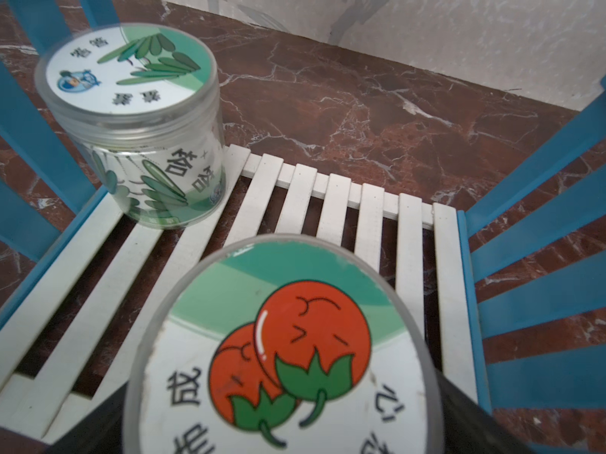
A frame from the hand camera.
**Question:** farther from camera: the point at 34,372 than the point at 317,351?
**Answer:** Yes

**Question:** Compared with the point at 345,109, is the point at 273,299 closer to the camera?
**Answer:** Yes

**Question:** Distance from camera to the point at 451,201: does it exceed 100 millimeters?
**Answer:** Yes

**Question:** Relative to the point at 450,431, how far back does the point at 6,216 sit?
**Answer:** 48 millimeters

